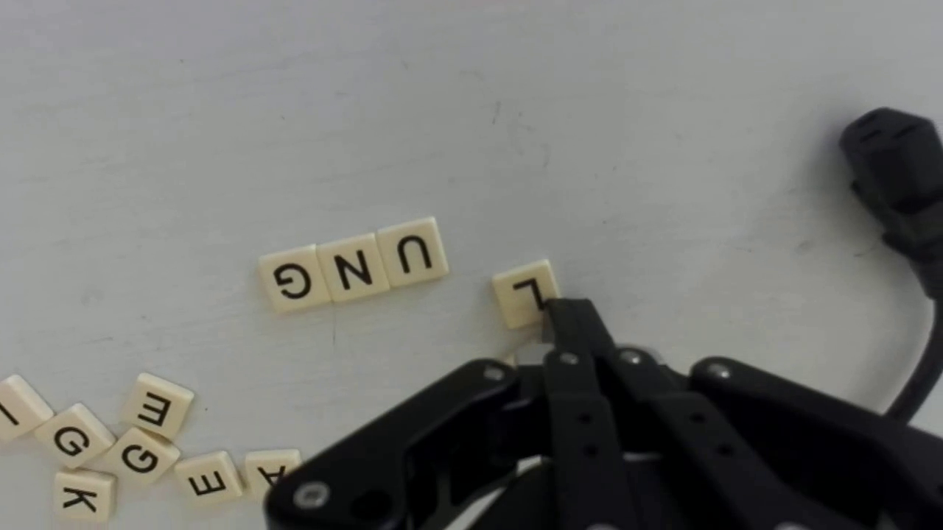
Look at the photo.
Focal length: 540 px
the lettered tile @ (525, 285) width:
0.019 m.
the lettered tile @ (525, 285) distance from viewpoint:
0.171 m.
